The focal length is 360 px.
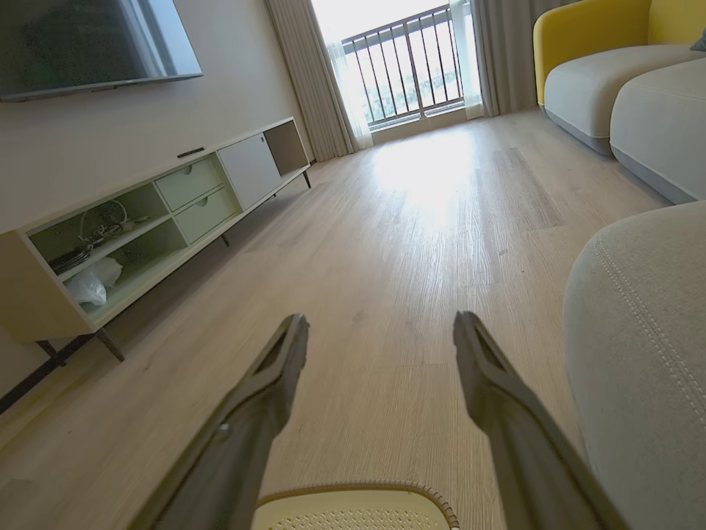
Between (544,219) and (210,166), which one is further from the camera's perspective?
(210,166)

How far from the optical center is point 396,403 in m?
0.717

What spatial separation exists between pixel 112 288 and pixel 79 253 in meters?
0.170

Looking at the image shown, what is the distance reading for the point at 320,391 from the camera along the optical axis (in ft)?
2.665

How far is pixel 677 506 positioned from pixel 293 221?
1.936 metres

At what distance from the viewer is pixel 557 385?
63.7cm

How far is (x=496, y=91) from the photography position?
9.625ft

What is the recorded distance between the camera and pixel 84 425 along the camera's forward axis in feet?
3.265

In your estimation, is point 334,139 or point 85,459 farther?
point 334,139

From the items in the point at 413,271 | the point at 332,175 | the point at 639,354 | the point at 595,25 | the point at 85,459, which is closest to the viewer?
the point at 639,354

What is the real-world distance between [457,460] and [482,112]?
3.148m

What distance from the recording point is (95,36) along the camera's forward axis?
1545 mm

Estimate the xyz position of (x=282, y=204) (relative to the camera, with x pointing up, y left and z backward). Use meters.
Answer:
(0.402, 0.463, -2.453)

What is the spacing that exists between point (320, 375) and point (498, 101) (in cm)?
296.2

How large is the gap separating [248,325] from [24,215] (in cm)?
90.4

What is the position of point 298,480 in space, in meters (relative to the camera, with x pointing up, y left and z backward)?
(-0.372, 0.093, -0.633)

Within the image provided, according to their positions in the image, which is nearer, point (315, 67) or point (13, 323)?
point (13, 323)

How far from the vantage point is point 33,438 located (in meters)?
1.016

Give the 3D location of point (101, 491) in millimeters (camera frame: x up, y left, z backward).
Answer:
(-469, 520, -767)

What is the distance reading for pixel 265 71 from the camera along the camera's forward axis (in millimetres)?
2909

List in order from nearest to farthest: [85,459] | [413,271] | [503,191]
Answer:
[85,459]
[413,271]
[503,191]

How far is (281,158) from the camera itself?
228.8 cm

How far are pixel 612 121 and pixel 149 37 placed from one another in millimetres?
2108
